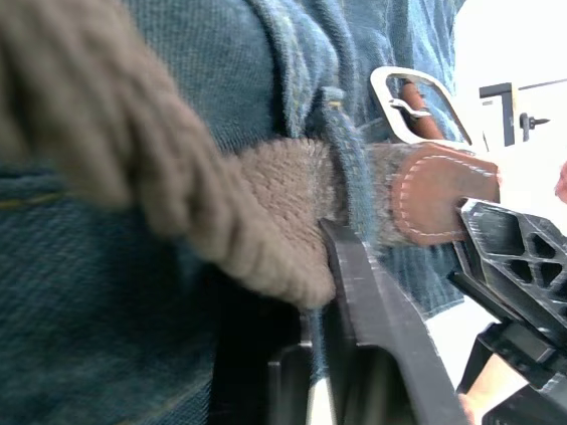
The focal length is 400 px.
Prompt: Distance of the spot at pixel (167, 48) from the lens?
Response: 6.9 centimeters

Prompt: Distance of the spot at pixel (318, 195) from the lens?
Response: 9.8 centimeters

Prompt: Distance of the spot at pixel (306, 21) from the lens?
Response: 9.9 centimeters

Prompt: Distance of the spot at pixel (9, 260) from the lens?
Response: 6.0 centimeters

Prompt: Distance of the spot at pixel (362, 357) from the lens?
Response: 6.0 centimeters

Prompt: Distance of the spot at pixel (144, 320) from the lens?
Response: 7.4 centimeters

